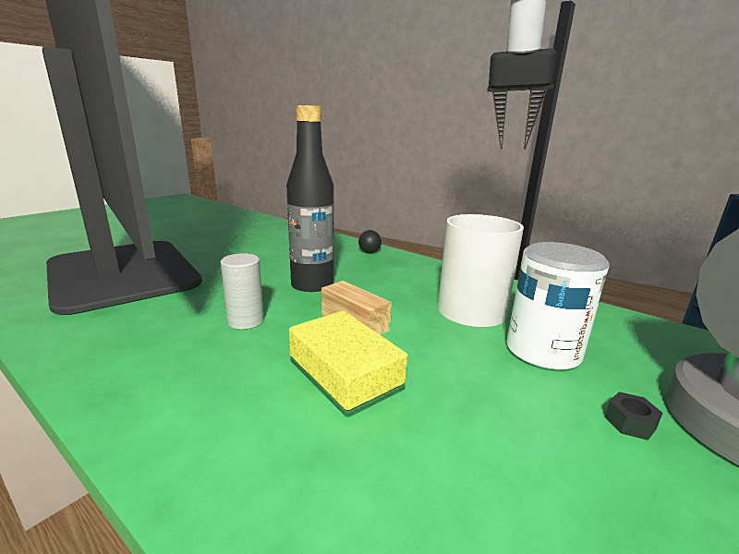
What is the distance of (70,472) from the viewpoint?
3.492 feet

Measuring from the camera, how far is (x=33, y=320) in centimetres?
44.5

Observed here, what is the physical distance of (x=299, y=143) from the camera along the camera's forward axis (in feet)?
1.589

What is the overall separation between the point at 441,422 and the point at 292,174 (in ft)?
1.099

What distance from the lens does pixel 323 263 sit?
531 millimetres

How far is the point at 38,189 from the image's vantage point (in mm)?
858

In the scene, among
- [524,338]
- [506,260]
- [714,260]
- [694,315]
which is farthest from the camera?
[694,315]

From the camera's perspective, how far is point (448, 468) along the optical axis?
0.278m

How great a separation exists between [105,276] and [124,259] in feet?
0.215

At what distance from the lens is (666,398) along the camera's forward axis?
0.348m

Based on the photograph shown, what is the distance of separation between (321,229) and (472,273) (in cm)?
19.6

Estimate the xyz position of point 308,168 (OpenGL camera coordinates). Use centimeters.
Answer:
(-7.4, 13.1, -48.6)

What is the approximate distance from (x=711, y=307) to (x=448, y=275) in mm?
235

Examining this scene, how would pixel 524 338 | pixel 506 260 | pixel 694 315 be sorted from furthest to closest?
pixel 694 315 > pixel 506 260 > pixel 524 338

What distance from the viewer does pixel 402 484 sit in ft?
0.869

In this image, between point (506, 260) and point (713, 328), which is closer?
point (713, 328)

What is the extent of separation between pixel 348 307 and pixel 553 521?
0.264 meters

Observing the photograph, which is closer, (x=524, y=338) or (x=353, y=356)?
(x=353, y=356)

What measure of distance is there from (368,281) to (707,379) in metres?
0.384

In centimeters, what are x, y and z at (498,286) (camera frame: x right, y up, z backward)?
(14.4, -1.1, -44.9)

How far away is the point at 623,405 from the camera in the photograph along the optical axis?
331mm

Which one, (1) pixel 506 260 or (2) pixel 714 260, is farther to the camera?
(1) pixel 506 260

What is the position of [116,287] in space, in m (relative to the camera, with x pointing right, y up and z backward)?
(-0.320, -0.013, -0.509)
